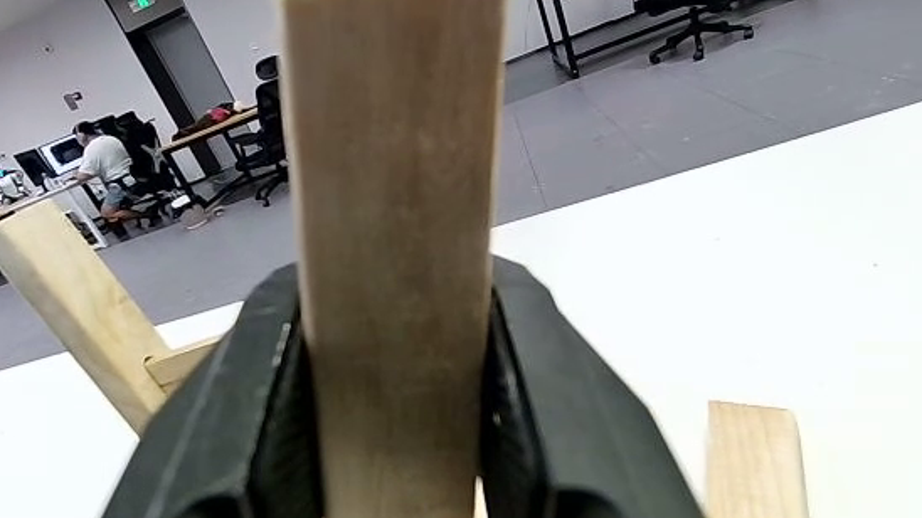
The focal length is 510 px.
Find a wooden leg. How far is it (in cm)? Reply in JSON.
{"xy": [392, 91], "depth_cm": 5.8}
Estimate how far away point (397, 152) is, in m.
0.06
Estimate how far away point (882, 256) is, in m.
0.30
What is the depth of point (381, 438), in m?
0.07
